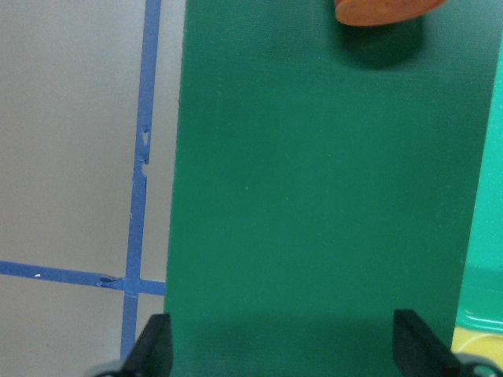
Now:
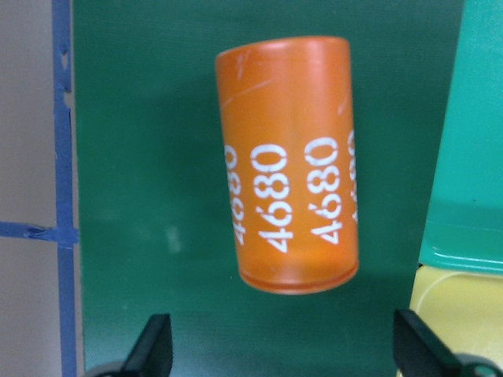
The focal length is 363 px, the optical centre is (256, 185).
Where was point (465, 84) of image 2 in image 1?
[490, 164]
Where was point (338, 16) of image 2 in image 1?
[385, 123]
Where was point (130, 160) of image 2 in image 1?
[211, 232]
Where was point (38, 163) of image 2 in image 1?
[115, 222]
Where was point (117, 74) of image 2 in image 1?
[206, 164]
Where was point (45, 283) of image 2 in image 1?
[110, 328]
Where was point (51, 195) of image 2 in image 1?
[123, 249]
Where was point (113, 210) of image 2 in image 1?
[194, 272]
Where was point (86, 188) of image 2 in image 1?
[173, 254]
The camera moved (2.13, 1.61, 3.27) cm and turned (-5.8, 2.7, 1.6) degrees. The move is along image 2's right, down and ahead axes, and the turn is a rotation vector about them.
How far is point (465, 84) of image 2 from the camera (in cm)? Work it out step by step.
Same point in image 1: (490, 164)
Lens distortion: small
With the camera's turn undone = (490, 164) rotated by (5.8, -2.7, -1.6) degrees = (468, 122)
Disparity in y = 122 − 84 = 38 px
Pixels from centre = 122 − 185 = -63 px
Depth = (focal length × move down − pixels from centre × move ahead) / disparity = (363 × 1.61 − (-63) × 3.27) / 38 = (584.43 − (-206.01)) / 38 = 790.44 / 38 = 20.8 cm
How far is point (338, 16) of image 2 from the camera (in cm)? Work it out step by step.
Same point in image 1: (385, 123)
Lens distortion: small
With the camera's turn undone = (385, 123) rotated by (5.8, -2.7, -1.6) degrees = (366, 82)
Disparity in y = 82 − 16 = 66 px
Pixels from centre = 82 − 185 = -103 px
Depth = (focal length × move down − pixels from centre × move ahead) / disparity = (363 × 1.61 − (-103) × 3.27) / 66 = (584.43 − (-336.81)) / 66 = 921.24 / 66 = 14.0 cm
